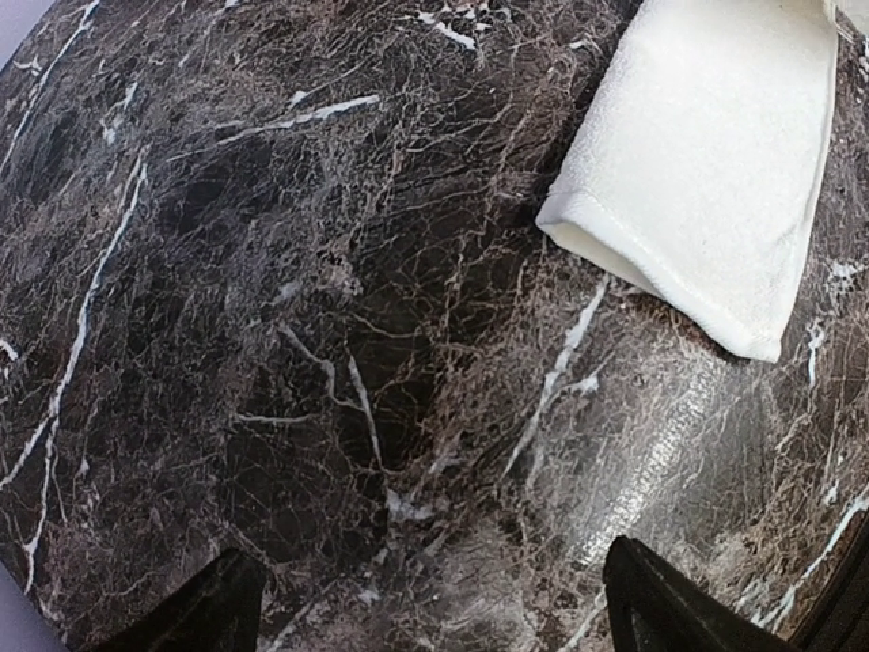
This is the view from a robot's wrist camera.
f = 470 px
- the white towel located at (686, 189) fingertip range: 0.18 m.
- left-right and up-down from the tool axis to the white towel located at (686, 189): 0.11 m right / 0.07 m up.
